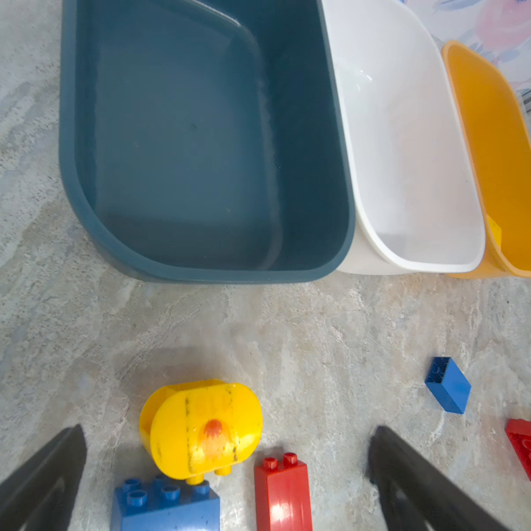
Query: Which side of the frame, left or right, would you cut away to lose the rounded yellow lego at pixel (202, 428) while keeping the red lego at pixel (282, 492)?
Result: Left
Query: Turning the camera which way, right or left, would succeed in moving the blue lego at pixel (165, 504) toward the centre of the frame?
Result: Left
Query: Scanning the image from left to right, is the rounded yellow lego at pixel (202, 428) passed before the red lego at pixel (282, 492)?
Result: Yes
